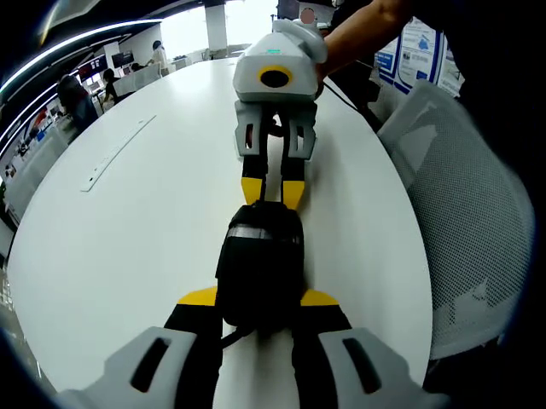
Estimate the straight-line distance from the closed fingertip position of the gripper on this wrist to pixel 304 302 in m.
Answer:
0.03

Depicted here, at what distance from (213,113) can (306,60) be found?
1.080 ft

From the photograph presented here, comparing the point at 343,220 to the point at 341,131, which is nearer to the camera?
the point at 343,220

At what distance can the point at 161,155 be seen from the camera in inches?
10.81

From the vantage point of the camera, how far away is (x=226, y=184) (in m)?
0.23

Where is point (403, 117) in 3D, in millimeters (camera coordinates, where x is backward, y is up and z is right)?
(-270, 200, 300)

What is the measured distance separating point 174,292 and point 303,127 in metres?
0.21

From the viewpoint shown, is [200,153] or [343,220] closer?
[343,220]

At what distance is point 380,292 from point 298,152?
16.9cm

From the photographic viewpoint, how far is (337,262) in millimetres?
169

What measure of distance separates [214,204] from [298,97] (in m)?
0.15

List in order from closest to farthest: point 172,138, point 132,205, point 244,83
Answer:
point 244,83 → point 132,205 → point 172,138

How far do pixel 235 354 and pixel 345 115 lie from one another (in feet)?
1.64

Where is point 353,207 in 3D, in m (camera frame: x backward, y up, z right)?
(-0.210, 0.002, 0.110)

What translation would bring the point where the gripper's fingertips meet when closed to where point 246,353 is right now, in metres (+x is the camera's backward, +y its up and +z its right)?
(-0.002, -0.065, -0.020)

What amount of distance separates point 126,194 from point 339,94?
2.138ft

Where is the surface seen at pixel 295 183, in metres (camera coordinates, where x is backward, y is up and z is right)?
(-0.168, 0.024, 0.027)

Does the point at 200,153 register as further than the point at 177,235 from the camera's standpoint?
Yes

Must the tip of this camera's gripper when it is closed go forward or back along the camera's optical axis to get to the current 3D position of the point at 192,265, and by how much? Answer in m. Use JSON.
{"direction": "forward", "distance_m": 0.049}

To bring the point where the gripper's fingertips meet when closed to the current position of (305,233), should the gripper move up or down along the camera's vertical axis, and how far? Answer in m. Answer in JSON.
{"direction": "up", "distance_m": 0.033}

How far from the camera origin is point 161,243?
178mm

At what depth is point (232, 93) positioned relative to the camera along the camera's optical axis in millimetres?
465

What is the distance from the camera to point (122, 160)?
0.28 meters

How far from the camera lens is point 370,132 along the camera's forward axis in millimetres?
333

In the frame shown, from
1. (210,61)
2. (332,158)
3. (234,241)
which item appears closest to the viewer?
(234,241)

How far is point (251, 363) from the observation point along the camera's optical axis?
4.38 inches

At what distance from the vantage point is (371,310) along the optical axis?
0.14 metres
